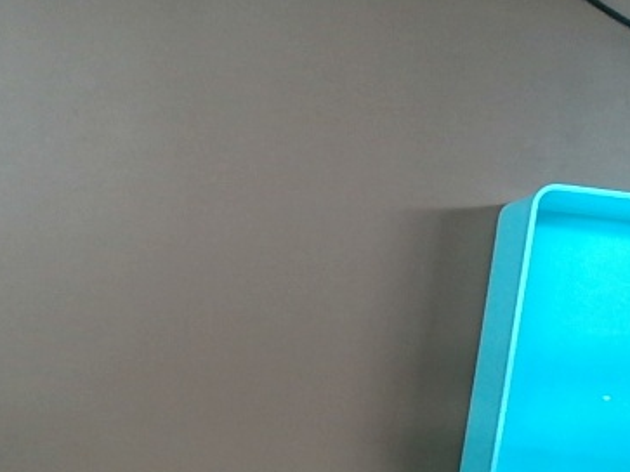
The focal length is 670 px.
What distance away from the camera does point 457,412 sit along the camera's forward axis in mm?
547

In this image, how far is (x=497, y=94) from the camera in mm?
544

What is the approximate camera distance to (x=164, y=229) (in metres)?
0.53

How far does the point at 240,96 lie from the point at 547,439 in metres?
0.38

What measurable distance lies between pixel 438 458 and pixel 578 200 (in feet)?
0.77

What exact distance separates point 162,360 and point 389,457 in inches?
8.02

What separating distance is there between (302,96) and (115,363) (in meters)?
0.26

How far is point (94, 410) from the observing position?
0.53m

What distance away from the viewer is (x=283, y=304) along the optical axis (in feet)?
1.77

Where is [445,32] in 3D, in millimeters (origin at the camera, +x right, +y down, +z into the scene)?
(101, -158, 541)

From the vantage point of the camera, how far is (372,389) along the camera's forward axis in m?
0.54

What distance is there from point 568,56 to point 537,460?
1.076ft

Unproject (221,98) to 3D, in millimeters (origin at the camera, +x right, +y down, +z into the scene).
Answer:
(-74, -107, 534)

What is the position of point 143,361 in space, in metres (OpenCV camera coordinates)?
(-0.140, 0.102, 0.535)

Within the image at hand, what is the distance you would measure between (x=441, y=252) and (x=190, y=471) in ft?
0.90

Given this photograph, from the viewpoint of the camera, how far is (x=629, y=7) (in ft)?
1.79

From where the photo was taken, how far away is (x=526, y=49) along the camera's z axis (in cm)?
54.4

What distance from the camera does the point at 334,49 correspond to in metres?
0.54
